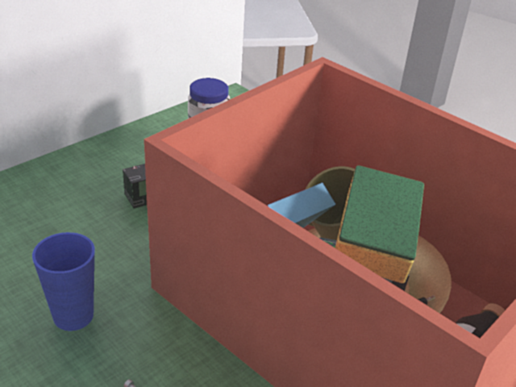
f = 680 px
(1) Which is the more distant of the spot at pixel (354, 65) and the spot at pixel (392, 192)?
(A) the spot at pixel (354, 65)
(B) the spot at pixel (392, 192)
Solution: (A) the spot at pixel (354, 65)
(2) Which is the more distant of the spot at pixel (205, 6) and the spot at pixel (145, 315)?
(A) the spot at pixel (205, 6)
(B) the spot at pixel (145, 315)
Solution: (A) the spot at pixel (205, 6)
(3) Which is the more distant of the spot at pixel (322, 134) and the cup at (67, 285)?
(A) the cup at (67, 285)
(B) the spot at pixel (322, 134)
Solution: (B) the spot at pixel (322, 134)
(4) Which is the more distant of the spot at pixel (198, 165) and the spot at pixel (510, 5)?
(A) the spot at pixel (198, 165)
(B) the spot at pixel (510, 5)
Solution: (B) the spot at pixel (510, 5)
